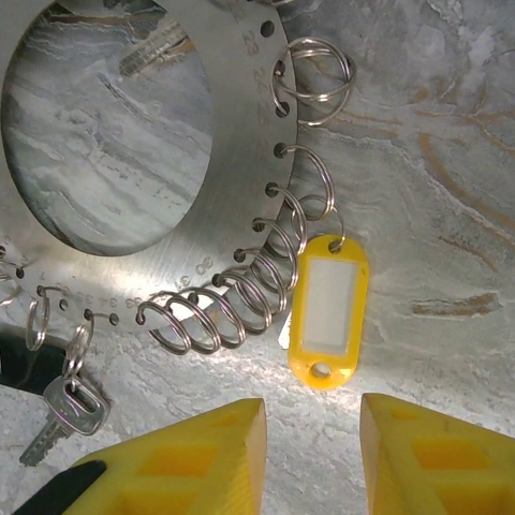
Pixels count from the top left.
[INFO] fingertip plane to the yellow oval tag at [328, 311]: 40 millimeters.
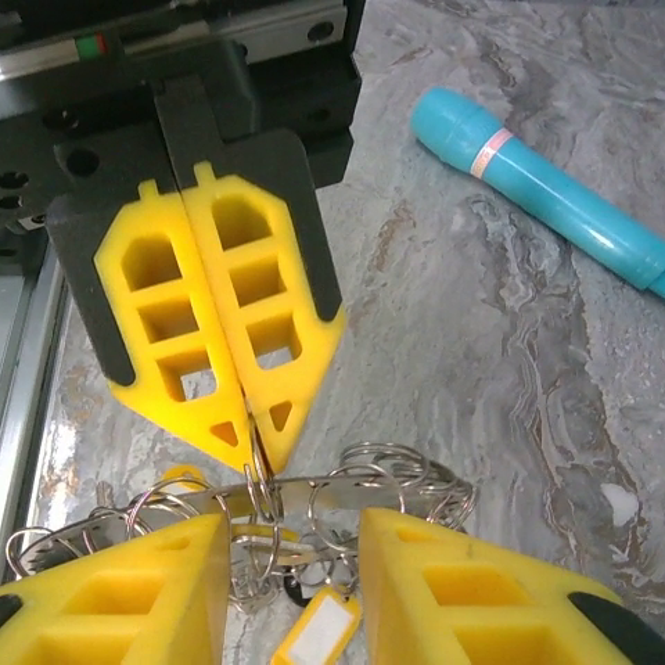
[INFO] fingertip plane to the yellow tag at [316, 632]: 86 millimeters.
